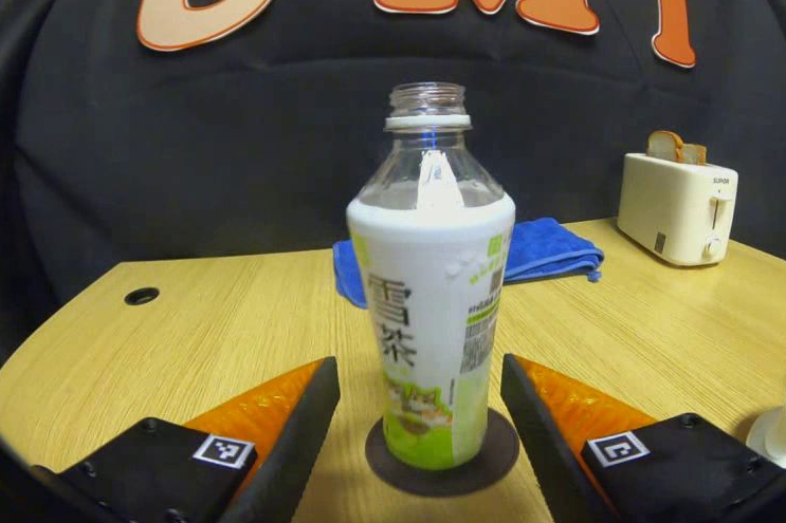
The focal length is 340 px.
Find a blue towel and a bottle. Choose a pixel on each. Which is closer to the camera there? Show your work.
Blue towel: pixel (550, 253), depth ≈ 37.6 cm
Bottle: pixel (433, 210), depth ≈ 8.7 cm
Compare the depths: 8.7 < 37.6
Closer to the camera: bottle
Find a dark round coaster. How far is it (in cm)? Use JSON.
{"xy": [498, 456], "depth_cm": 13.4}
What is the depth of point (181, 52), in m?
0.312
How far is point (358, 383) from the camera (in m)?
0.214
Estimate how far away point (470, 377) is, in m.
0.110
